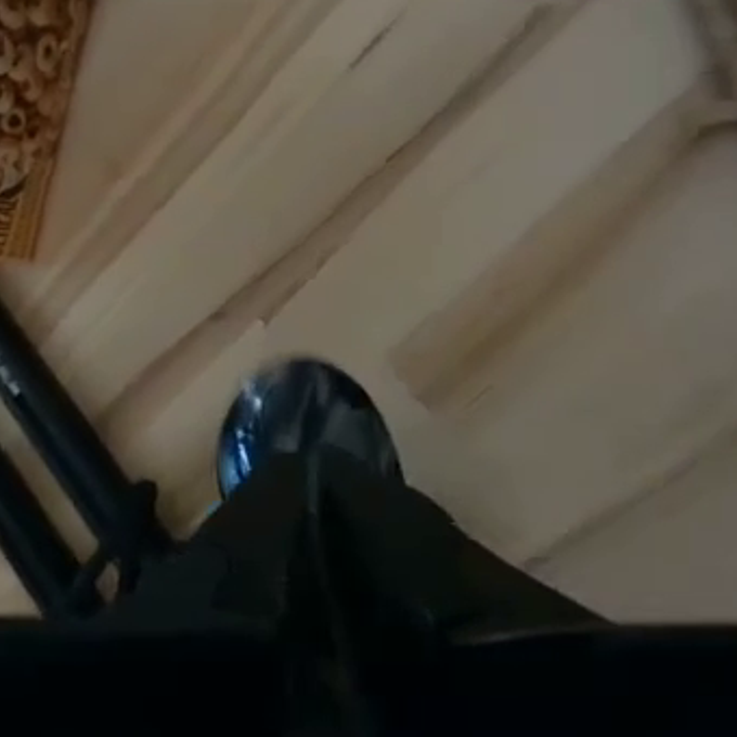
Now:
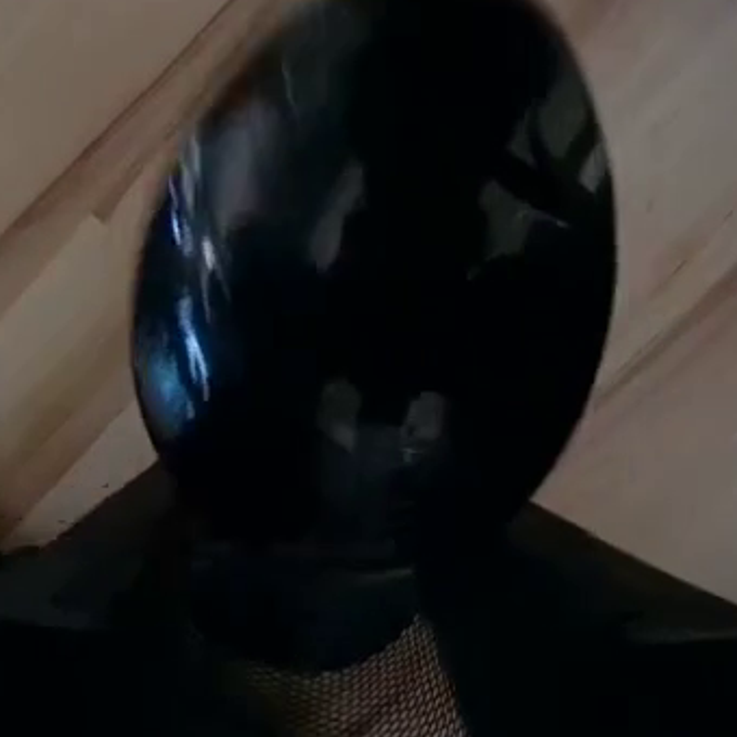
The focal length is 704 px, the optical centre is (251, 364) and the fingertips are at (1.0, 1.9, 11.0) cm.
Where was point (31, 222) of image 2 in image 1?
[221, 317]
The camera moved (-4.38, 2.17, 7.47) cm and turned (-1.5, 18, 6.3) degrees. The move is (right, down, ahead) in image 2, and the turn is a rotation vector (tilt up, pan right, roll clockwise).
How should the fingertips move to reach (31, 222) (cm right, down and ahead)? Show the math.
Match in image 1: (221, 317)
Lens distortion: small
With the camera's turn undone = (221, 317) rotated by (1.5, -18, -6.3) degrees = (-18, 311)
Shift in y = 311 − 222 = 89 px
Pixels from centre = 311 − 364 = -53 px
Depth = (focal length × move down − pixels from centre × move ahead) ÷ shift = (704 × 2.17 − (-53) × 7.47) ÷ 89 = (1527.68 − (-395.91)) ÷ 89 = 1923.59 ÷ 89 = 21.6 cm
Right of the camera = (x − centre x) × depth ÷ focal length = (31 − 251) × 21.6 ÷ 704 = -6.8 cm
Down from the camera = (y − centre y) × depth ÷ focal length = (222 − 364) × 21.6 ÷ 704 = -4.4 cm
From the fingertips = (right, down, depth) − fingertips = (-6.8, -4.4, 21.6) − (1.0, 1.9, 11.0) = (-7.8, -6.3, 10.6) cm
Would closing now pinch that exact spot? no
